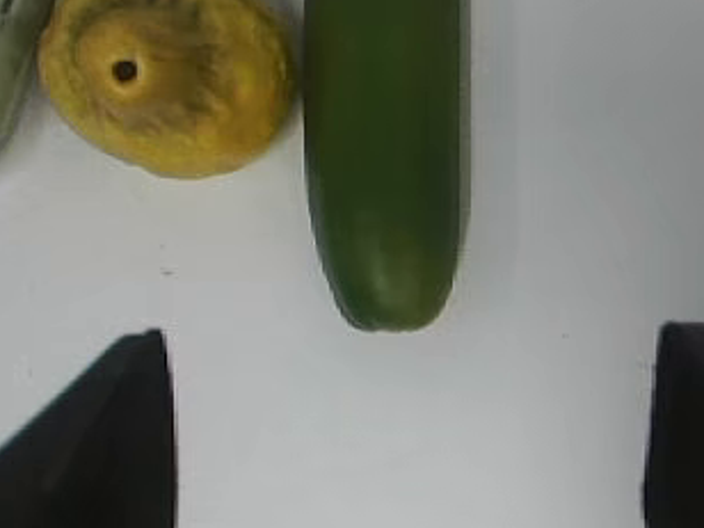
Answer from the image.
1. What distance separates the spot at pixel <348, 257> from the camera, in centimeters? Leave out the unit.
32
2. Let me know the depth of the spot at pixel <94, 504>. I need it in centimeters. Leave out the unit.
9
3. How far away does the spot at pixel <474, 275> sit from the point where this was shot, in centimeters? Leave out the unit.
35
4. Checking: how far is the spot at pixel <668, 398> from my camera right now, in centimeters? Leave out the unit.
11
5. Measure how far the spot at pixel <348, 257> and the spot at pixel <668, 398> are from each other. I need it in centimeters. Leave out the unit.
22
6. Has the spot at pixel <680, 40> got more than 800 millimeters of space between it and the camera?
No
